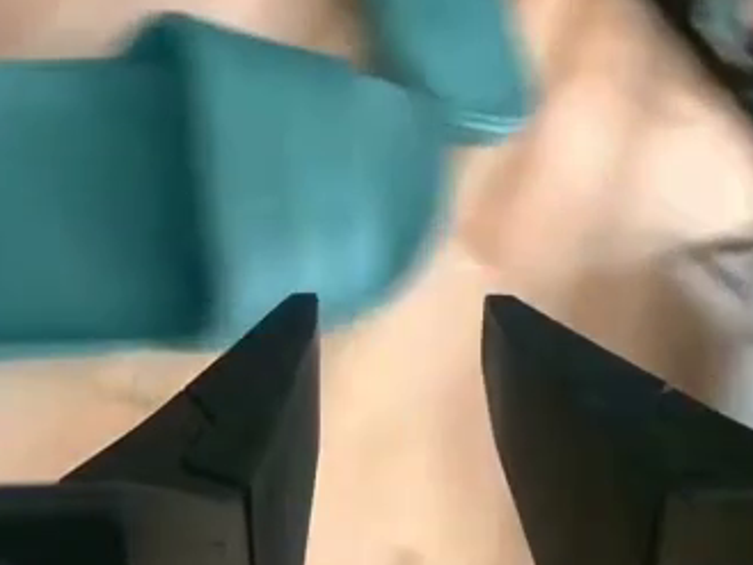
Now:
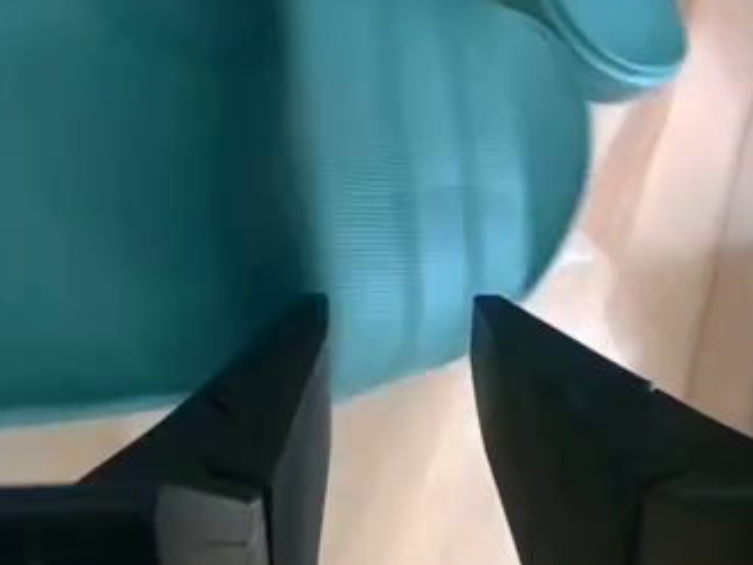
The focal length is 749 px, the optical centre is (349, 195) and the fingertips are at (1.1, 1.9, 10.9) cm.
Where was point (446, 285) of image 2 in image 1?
[317, 275]
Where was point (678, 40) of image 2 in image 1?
[532, 96]
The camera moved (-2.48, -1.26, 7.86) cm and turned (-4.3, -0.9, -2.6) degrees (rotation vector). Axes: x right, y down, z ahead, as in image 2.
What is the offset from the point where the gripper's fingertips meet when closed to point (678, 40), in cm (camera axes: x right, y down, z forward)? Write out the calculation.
In image 1: (532, 96)
Lens distortion: small
Corrected for the turn = (532, 96) rotated by (4.3, 0.9, 2.6) degrees = (553, 46)
Parallax in x = 553 − 678 = -125 px
Pixels from centre = 553 − 349 = 204 px
Depth = (focal length × move right − pixels from centre × move ahead) ÷ parallax = (749 × (-2.48) − 204 × 7.86) ÷ (-125) = (-1857.52 − 1603.44) ÷ (-125) = -3460.96 ÷ (-125) = 27.7 cm
Right of the camera = (x − centre x) × depth ÷ focal length = (678 − 349) × 27.7 ÷ 749 = 12.2 cm
Down from the camera = (y − centre y) × depth ÷ focal length = (40 − 195) × 27.7 ÷ 749 = -5.7 cm
From the fingertips = (right, down, depth) − fingertips = (12.2, -5.7, 27.7) − (1.1, 1.9, 10.9) = (11.1, -7.6, 16.8) cm
Between the fingers? no
